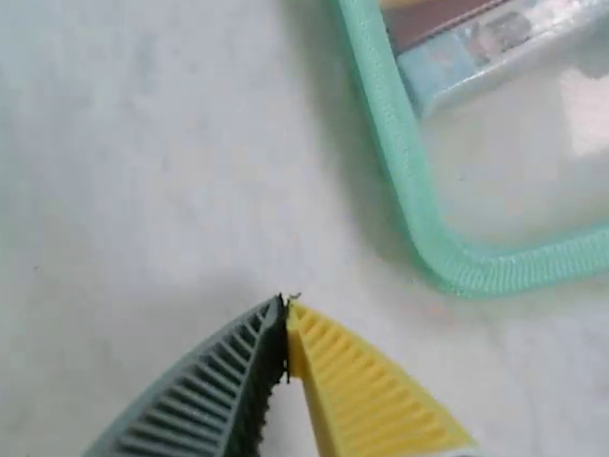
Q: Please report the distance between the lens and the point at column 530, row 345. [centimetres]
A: 15.5 centimetres.
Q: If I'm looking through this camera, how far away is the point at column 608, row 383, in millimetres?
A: 152 millimetres.
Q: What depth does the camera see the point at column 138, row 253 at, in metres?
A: 0.176 metres.
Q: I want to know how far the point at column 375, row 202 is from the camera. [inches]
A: 6.7 inches.
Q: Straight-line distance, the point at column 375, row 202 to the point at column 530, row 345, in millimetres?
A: 69 millimetres.
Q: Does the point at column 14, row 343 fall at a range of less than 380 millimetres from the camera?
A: Yes.
